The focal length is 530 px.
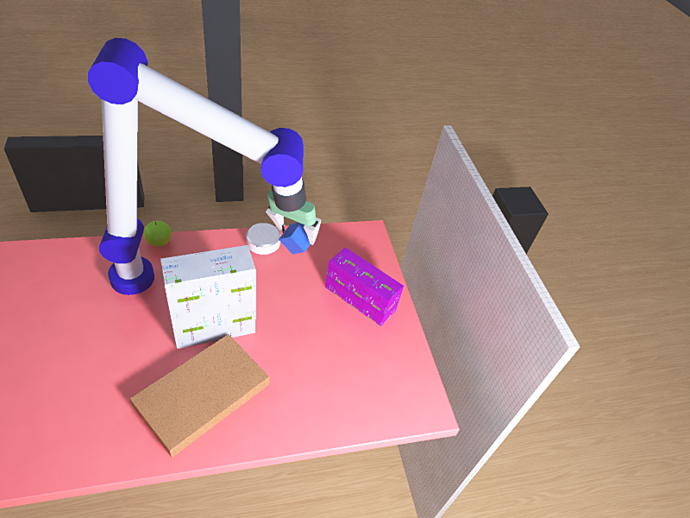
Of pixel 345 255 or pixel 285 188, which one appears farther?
pixel 345 255

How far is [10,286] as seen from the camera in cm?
116.1

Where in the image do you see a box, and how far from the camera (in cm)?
[199, 394], 101.3 cm

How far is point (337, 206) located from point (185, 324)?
1.612m

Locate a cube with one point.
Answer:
(295,238)

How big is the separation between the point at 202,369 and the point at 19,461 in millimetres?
339

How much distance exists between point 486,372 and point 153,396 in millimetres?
687

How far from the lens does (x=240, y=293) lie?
1.041 meters

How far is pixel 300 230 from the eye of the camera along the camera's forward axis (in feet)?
3.652

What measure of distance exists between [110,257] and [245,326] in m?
0.313

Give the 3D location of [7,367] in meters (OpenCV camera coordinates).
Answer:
(-0.662, 0.212, 1.034)

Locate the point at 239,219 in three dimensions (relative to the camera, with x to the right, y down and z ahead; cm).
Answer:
(-49.0, -18.2, 244.8)

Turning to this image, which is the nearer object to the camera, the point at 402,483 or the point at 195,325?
the point at 195,325

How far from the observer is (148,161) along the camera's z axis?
264.2 centimetres

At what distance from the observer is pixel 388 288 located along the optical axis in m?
1.167

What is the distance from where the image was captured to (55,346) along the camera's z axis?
1.077 meters

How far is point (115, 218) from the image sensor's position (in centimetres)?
103.7

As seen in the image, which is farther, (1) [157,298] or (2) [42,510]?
(2) [42,510]

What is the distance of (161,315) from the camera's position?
1159 millimetres
